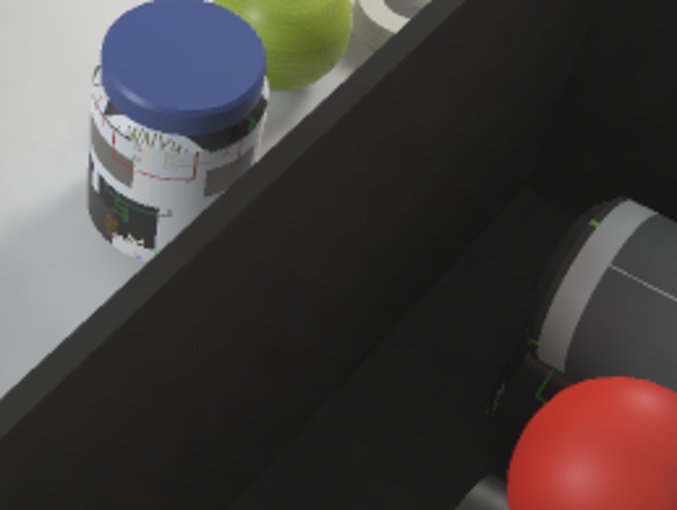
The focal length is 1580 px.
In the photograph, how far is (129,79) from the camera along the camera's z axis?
0.638 meters

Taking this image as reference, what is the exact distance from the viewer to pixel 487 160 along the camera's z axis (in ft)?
2.207

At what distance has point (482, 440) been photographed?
0.676 metres

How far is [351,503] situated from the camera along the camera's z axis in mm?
647

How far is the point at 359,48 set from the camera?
81.5cm

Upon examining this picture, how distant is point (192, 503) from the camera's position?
0.584 metres
